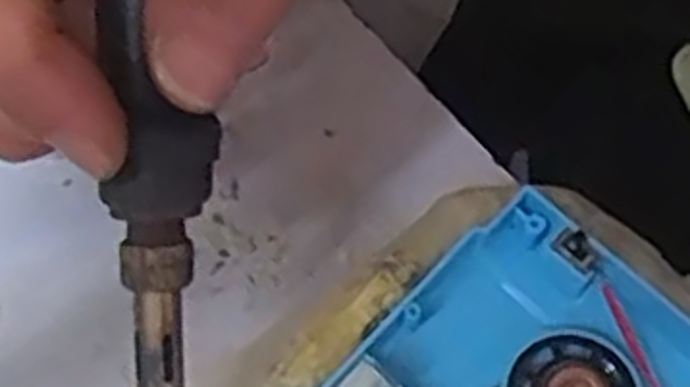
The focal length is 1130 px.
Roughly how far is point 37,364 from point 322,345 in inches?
3.13

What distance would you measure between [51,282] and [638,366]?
14.5 centimetres

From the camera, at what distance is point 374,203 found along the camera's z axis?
299mm

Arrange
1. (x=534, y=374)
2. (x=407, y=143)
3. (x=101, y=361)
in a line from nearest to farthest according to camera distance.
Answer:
(x=534, y=374), (x=101, y=361), (x=407, y=143)

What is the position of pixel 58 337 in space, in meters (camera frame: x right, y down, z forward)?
(-0.071, 0.036, 0.280)

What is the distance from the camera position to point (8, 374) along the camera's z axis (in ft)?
0.905

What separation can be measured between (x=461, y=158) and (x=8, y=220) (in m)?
0.120

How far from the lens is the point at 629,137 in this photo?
1.867 ft

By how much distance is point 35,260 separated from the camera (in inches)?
11.35

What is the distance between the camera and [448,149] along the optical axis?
306 mm

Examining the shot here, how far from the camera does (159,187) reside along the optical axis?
0.629ft

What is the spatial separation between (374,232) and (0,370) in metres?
0.099

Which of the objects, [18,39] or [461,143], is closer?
[18,39]

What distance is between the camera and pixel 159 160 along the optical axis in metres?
0.191

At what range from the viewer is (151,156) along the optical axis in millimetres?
190

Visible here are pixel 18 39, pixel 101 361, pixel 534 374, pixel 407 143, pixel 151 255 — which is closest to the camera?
pixel 18 39

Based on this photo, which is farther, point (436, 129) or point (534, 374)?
point (436, 129)

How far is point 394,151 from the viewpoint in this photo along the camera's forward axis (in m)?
0.308

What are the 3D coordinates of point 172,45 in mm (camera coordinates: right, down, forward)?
(-27, -23, 176)

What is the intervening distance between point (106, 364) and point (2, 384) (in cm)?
2.5

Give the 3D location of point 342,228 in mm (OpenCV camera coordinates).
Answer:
(-1, 9, 295)

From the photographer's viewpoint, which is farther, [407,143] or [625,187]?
[625,187]
